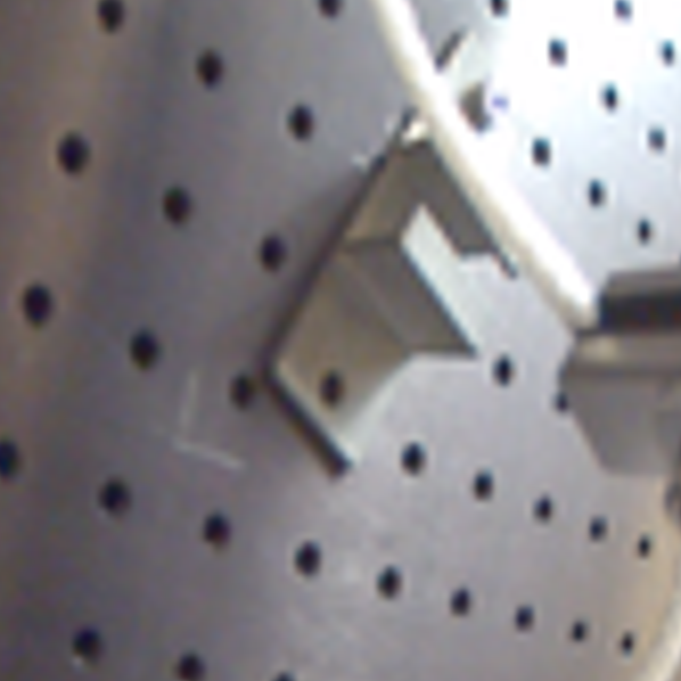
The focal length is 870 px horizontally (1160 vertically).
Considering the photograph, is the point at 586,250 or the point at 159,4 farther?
the point at 586,250

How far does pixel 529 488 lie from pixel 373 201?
3.13 inches

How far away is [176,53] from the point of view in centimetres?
18.3

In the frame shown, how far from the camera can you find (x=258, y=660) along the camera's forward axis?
0.194 m

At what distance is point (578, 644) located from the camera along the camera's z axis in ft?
0.817

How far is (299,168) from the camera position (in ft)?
0.653

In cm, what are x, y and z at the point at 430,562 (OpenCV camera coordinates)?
(2.3, 4.3, 21.9)

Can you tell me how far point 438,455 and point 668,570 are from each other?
0.105 m

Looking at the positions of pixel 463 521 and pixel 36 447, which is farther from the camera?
pixel 463 521

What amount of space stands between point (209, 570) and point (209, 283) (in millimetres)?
48

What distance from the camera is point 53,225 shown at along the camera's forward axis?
0.169 meters

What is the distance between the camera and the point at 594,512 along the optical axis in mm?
252

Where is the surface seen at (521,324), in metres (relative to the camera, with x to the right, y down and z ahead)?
(0.050, -0.003, 0.235)

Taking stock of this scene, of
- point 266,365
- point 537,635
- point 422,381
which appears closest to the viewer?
point 266,365

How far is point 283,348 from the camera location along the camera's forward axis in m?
0.193

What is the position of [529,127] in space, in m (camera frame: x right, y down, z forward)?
(0.053, -0.045, 0.236)

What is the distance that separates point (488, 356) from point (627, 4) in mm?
105

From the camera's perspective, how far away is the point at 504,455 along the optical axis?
0.232 m

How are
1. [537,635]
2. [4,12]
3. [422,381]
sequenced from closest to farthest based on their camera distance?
[4,12], [422,381], [537,635]

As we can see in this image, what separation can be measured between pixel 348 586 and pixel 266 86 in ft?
0.300

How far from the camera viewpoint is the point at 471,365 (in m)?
0.226

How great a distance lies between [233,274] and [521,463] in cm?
9.4

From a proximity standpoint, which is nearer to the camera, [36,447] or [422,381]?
[36,447]
